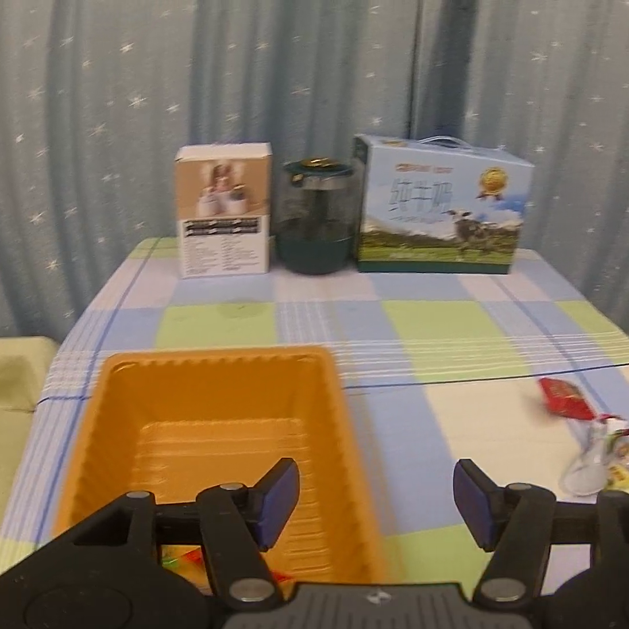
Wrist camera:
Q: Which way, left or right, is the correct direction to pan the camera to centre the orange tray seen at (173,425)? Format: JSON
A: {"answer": "left"}
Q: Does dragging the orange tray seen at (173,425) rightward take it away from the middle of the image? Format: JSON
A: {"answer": "no"}
